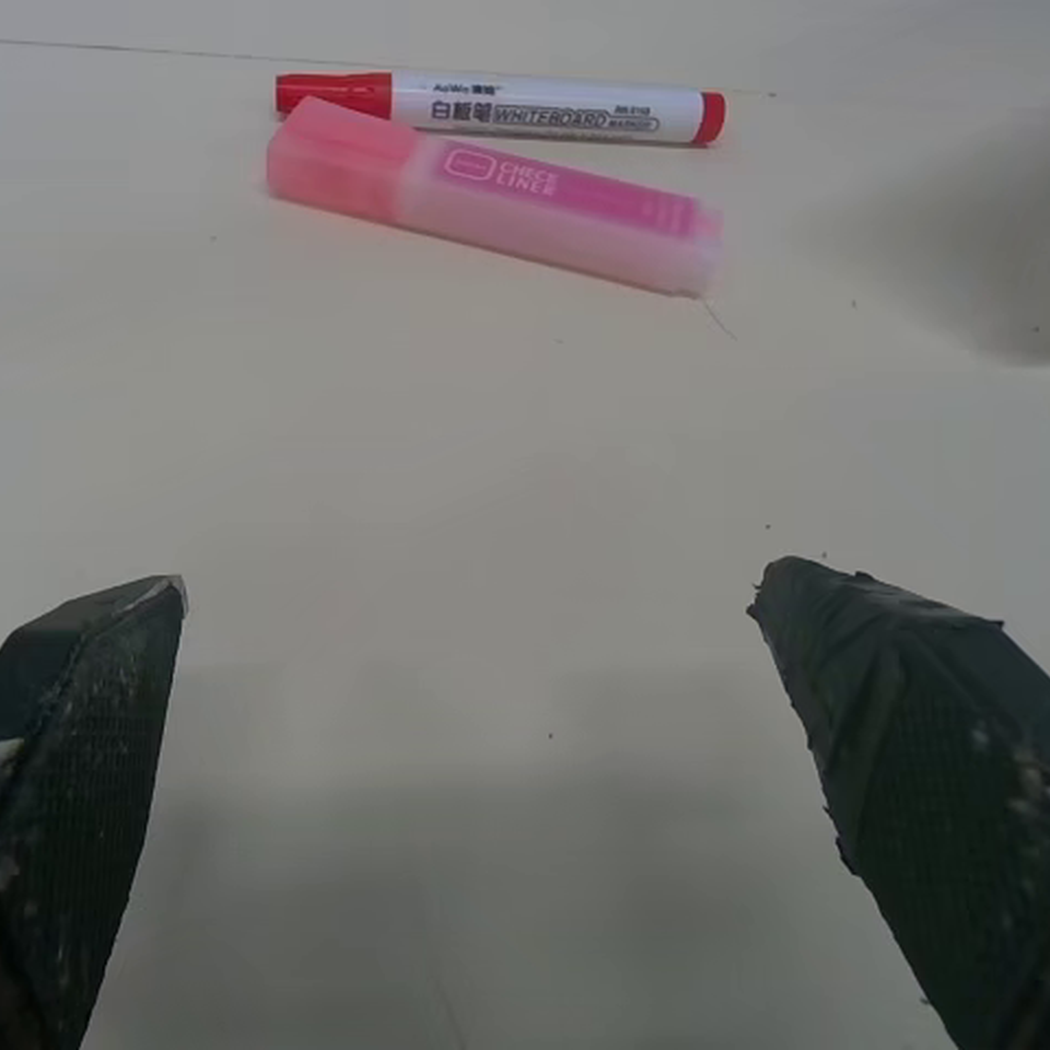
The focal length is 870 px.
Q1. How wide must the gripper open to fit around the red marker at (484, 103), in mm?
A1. 14 millimeters

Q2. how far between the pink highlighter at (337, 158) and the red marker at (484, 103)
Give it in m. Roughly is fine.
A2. 0.05 meters

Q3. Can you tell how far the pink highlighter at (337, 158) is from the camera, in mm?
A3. 196 millimeters

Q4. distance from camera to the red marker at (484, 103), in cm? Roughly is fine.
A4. 22 centimeters

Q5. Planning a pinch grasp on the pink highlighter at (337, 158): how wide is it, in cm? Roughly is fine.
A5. 2 centimeters

